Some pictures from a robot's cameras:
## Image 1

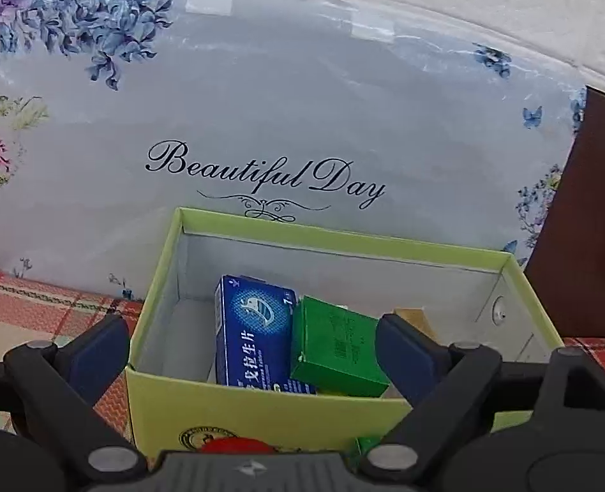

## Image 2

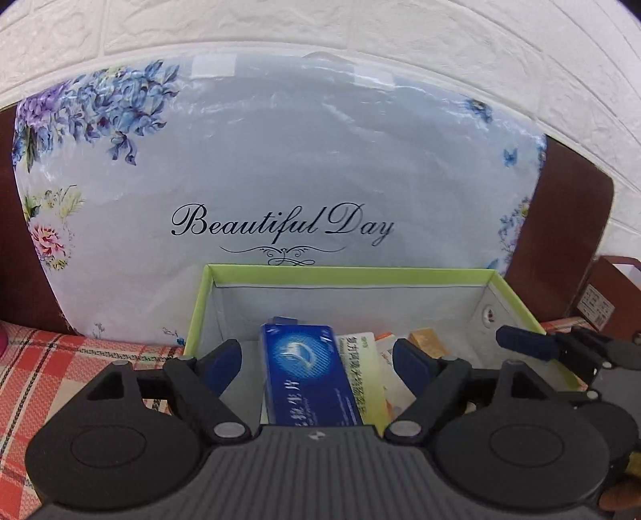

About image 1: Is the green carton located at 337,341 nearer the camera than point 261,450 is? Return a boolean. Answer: False
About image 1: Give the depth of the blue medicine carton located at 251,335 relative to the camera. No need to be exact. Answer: 29 centimeters.
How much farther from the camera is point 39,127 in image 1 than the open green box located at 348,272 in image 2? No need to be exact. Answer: 5 centimeters.
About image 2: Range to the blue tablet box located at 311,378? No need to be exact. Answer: 19 centimeters.
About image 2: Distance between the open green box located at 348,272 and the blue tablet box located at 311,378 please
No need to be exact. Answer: 9 centimeters.
